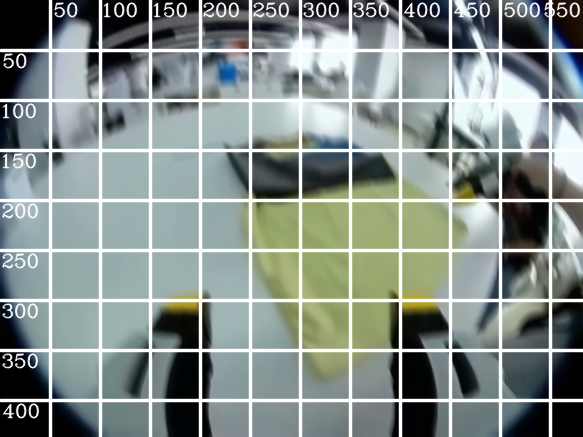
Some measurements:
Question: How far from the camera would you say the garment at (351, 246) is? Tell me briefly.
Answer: The scene depth at the garment at (351, 246) is 22.6 centimeters.

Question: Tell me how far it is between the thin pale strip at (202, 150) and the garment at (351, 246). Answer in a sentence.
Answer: The thin pale strip at (202, 150) and the garment at (351, 246) are 36.7 centimeters apart.

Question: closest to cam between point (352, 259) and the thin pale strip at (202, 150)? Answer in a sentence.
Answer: Between point (352, 259) and the thin pale strip at (202, 150), the one closer to the camera is point (352, 259).

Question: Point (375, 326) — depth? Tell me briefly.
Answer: The camera sees point (375, 326) at a depth of 15.3 centimeters.

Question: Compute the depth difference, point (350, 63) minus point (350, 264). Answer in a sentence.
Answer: The depth gap between point (350, 264) and the farther point (350, 63) is 359.6 centimeters.

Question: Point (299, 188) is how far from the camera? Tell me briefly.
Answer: The camera sees point (299, 188) at a depth of 28.5 centimeters.

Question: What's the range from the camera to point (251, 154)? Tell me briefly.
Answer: The distance from the camera to point (251, 154) is 36.5 centimeters.

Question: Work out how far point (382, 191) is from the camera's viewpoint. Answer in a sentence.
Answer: From where the picture was taken, point (382, 191) is about 32.5 centimeters away.

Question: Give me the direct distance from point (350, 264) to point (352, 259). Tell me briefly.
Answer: Point (350, 264) and point (352, 259) are 0.9 centimeters apart.

